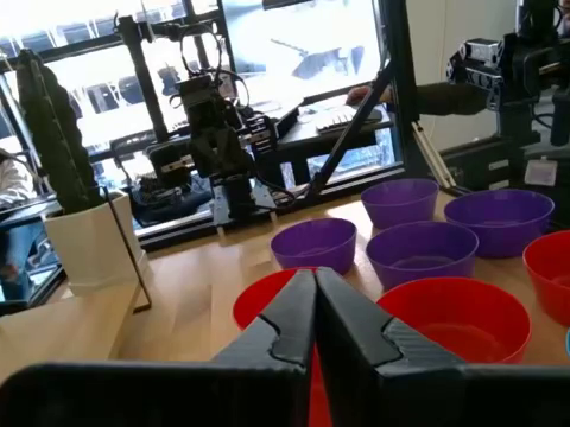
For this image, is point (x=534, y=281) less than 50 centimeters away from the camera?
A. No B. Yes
B
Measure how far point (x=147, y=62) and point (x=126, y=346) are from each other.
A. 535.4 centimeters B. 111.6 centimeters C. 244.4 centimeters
B
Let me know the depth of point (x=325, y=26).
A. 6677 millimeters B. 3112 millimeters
B
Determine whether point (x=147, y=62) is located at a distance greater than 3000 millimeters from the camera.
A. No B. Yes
A
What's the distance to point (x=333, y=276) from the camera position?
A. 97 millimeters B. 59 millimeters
A
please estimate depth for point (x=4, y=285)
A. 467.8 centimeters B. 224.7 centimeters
B
